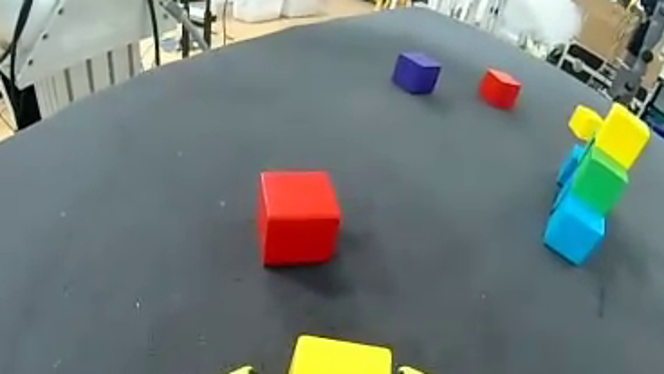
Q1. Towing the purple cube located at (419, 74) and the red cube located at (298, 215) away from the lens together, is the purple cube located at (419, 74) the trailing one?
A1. no

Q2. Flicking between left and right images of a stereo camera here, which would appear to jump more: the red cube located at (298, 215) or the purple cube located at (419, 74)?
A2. the red cube

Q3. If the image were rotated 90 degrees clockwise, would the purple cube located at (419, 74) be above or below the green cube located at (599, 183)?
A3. above

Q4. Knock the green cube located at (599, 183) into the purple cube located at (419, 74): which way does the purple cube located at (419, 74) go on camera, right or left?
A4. left

